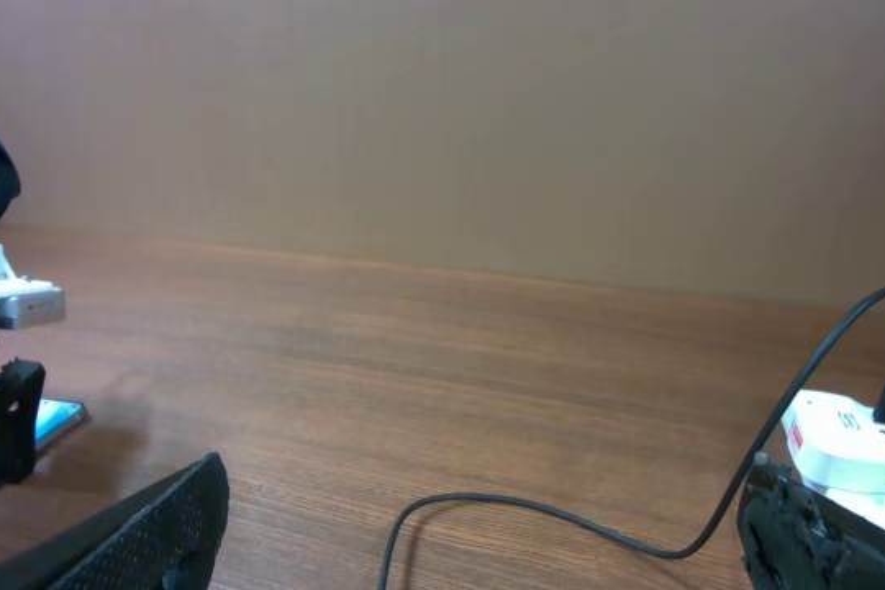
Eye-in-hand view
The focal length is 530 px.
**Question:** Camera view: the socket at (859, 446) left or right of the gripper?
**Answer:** Going by the photo, right.

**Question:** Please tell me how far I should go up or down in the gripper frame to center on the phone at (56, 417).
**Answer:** The up/down move of the end effector in its own frame that lines it up with the phone at (56, 417) is 17.1 cm down.

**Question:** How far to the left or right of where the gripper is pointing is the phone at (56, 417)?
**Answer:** Just about 31.5 cm left.

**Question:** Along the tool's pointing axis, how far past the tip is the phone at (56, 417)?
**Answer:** Close to 23.8 cm.

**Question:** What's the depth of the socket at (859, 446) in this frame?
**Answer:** I'd estimate 29.5 cm.

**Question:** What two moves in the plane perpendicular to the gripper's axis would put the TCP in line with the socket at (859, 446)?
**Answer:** Move the gripper 20.9 cm right and 12.9 cm down.

